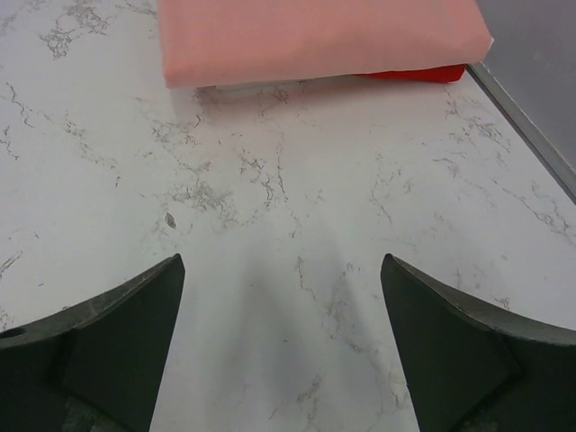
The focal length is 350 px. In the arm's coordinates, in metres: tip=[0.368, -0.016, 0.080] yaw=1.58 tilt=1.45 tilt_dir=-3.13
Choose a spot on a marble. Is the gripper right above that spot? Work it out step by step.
Marble: at (283, 188)
Going straight down, the gripper lands at: (282, 316)
Offset right in the picture ≈ 0.000 m
Offset up in the picture ≈ 0.091 m
Picture right, in the arm's axes = (cos(yaw), sin(yaw)) = (cos(1.58), sin(1.58)) = (-0.009, 1.000)
Picture up, in the arm's axes = (-sin(yaw), cos(yaw)) = (-1.000, -0.009)
Move = offset right × picture right + offset up × picture up = 0.000 × (-0.009, 1.000) + 0.091 × (-1.000, -0.009) = (-0.091, -0.001) m
New position = tip + move = (0.368, -0.016) + (-0.091, -0.001) = (0.277, -0.017) m
Distance to move = √((-0.091)² + (-0.001)²) = 0.091 m
Lined up (within 0.02 m)? 0.091 ≥ 0.02, so no
